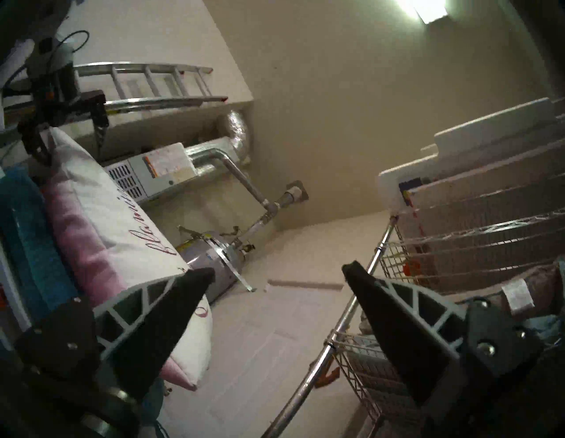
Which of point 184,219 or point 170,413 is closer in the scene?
point 170,413

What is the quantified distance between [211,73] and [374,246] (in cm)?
240.9

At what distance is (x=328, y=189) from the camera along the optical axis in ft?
8.388

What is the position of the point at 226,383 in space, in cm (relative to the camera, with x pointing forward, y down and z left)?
(112.6, 99.8, 30.6)

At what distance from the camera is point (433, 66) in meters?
1.404

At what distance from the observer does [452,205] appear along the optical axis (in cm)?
73.0

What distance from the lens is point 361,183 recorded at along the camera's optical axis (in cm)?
227.5

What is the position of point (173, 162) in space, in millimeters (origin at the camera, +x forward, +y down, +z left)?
(1820, -449, 929)

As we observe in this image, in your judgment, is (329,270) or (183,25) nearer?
(329,270)

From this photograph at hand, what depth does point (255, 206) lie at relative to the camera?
320.3 centimetres

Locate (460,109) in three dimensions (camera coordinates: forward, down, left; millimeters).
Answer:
(1426, -820, -1437)

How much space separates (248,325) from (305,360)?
643 millimetres

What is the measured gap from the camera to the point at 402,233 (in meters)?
0.912

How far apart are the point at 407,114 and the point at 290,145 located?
131.8cm

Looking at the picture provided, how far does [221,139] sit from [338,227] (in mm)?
1687

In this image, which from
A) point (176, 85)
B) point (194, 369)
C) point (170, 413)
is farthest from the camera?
point (176, 85)

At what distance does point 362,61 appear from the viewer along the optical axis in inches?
67.70

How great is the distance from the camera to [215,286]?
2.111 metres

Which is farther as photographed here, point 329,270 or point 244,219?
point 244,219

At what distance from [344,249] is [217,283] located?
1.291m

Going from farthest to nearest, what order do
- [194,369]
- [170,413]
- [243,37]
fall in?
[243,37] → [170,413] → [194,369]

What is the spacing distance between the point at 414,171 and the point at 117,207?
973mm

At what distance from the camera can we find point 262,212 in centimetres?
326.4
